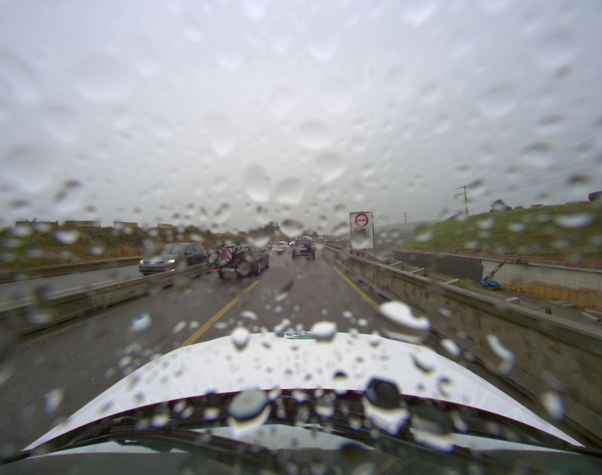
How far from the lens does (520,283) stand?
152ft

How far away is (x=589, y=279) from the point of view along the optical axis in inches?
1364

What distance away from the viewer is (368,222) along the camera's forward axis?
44.5 ft

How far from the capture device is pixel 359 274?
9.52 meters

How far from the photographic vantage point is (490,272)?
55.5m

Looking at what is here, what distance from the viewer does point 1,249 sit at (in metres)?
16.1

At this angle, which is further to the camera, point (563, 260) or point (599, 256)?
point (563, 260)

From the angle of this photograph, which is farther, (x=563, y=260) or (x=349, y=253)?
(x=563, y=260)

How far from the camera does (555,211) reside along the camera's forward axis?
188 feet

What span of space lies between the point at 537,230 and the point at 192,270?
236 ft

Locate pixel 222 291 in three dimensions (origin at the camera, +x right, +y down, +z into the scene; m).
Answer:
(-2.33, 1.58, 7.32)

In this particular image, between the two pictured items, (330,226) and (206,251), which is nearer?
(206,251)

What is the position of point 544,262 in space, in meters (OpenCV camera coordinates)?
(39.34, 4.03, 41.39)

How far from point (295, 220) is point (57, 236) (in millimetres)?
20162

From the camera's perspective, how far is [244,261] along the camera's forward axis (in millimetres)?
9324

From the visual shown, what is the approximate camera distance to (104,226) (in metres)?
29.7

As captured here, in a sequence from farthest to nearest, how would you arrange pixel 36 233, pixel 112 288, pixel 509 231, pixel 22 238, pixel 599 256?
pixel 509 231 → pixel 599 256 → pixel 36 233 → pixel 22 238 → pixel 112 288

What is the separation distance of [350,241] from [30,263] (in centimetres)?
2097

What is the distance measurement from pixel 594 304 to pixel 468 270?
30.6 meters

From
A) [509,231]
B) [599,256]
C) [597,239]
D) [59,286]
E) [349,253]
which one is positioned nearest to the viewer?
[59,286]

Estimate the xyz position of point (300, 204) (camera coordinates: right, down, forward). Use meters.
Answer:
(-0.05, -1.80, 13.66)

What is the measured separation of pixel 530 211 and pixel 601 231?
35.7 metres

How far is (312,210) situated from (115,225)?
3157 centimetres
